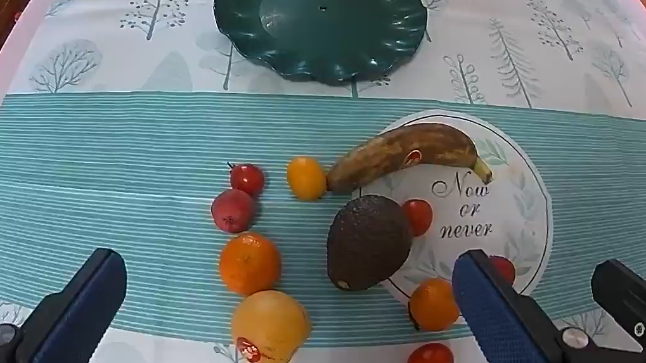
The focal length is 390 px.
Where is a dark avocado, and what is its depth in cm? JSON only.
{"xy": [369, 237], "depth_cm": 25.0}
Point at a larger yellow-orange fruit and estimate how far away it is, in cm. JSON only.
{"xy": [271, 326], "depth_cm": 22.7}
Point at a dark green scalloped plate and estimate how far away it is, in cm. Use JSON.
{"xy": [331, 14], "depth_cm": 43.1}
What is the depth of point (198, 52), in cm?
40.7
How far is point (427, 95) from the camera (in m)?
0.38
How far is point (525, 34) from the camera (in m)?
0.44
